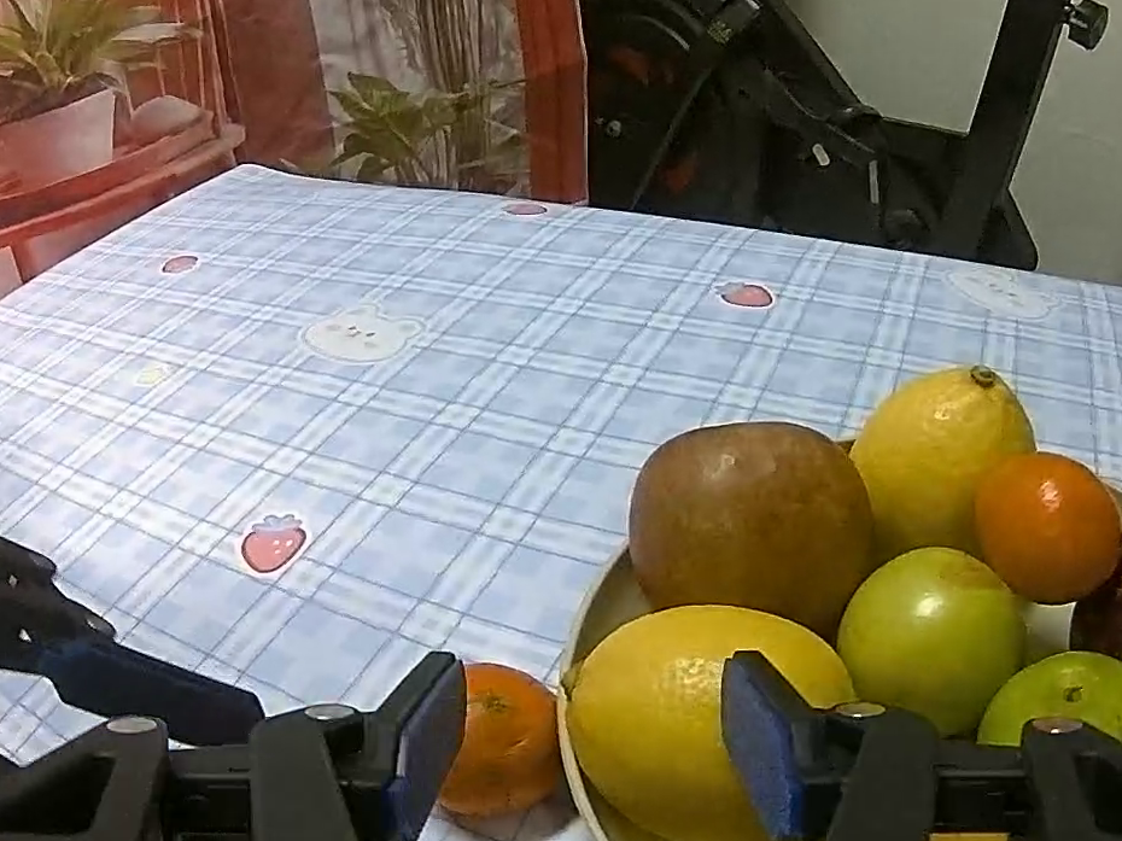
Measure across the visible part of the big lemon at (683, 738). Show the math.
Actual size ≈ 5.1 cm
Edge pixels: (634, 825), (757, 610)
Apparent size = sqrt((757 - 634)^2 + (825 - 610)^2) = 248 px
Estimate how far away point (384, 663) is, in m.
0.246
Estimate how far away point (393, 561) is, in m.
0.281
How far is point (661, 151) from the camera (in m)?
1.254
